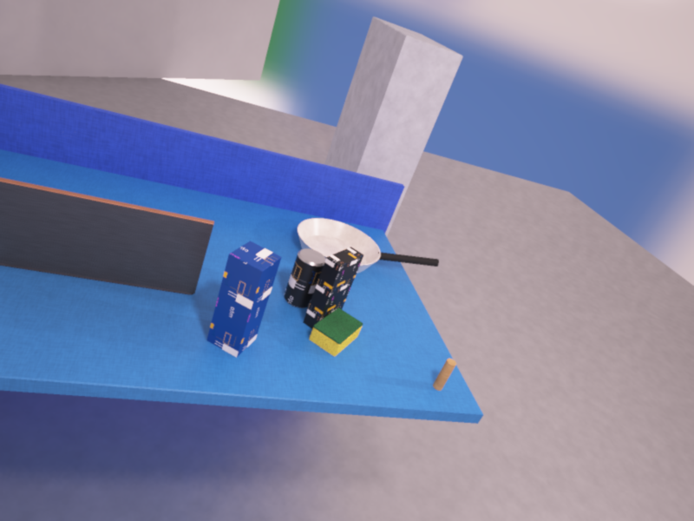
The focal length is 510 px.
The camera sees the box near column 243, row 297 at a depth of 34.7 inches.
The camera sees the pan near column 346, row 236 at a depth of 58.7 inches.
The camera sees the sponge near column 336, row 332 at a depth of 40.9 inches.
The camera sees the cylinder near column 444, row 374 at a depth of 40.5 inches.
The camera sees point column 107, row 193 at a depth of 50.5 inches.
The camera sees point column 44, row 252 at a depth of 36.1 inches.
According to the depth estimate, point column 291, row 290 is 44.0 inches from the camera.
